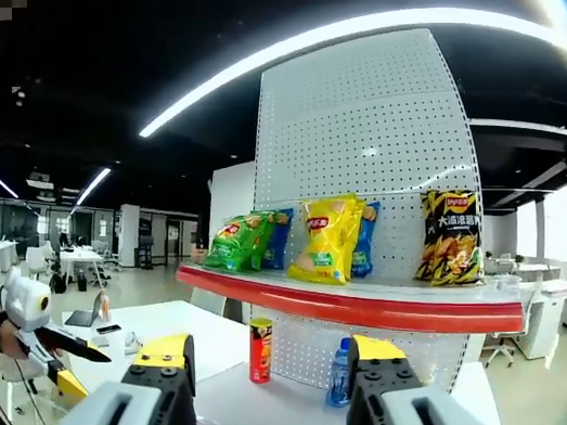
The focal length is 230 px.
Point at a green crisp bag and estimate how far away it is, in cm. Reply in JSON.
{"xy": [231, 252], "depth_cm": 51.7}
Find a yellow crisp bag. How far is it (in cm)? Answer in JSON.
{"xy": [320, 265], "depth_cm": 40.7}
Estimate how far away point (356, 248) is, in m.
0.504
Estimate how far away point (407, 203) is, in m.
0.499
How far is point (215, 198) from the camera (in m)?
3.700
